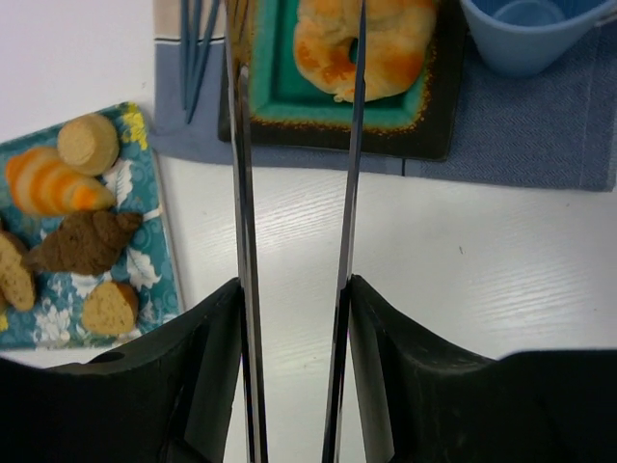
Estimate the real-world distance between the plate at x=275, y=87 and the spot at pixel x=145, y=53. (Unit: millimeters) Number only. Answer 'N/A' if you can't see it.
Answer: 174
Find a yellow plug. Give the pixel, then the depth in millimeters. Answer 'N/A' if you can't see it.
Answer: N/A
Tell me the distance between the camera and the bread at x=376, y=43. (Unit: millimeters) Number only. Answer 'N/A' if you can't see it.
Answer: 282
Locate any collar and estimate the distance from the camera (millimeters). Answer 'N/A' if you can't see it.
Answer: N/A
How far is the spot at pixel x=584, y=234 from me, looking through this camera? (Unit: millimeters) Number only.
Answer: 286
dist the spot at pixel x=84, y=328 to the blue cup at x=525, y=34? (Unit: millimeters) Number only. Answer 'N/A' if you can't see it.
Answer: 525
